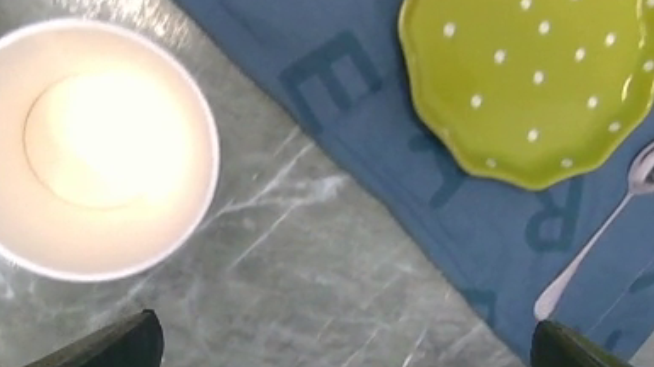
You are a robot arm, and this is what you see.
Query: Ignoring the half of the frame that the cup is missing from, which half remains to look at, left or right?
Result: Left.
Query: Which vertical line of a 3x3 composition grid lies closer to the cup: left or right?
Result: Left.
